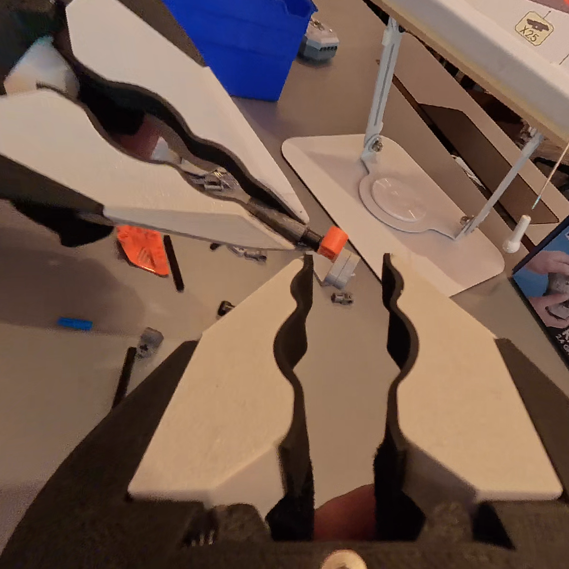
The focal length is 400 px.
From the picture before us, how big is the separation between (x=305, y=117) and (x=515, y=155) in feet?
1.14

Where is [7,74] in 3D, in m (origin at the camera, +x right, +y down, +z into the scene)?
(-0.089, -0.069, 0.153)

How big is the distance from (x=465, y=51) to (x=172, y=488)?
0.30 m

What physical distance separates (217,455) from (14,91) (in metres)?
0.15

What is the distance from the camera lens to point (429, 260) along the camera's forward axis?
36.2cm

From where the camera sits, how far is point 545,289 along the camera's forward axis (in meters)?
0.34

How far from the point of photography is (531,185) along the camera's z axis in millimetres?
527

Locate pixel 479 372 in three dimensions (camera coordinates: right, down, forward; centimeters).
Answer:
(4.1, 1.8, 7.8)

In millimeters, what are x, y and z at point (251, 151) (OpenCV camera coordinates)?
(-9, -47, 150)

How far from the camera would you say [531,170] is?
0.56 meters

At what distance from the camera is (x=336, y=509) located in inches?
8.29

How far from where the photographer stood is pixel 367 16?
31.22 inches

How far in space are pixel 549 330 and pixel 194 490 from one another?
1.235 feet

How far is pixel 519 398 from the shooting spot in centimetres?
7.1

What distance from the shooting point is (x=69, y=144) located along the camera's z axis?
0.464 feet

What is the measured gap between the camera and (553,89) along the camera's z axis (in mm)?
219
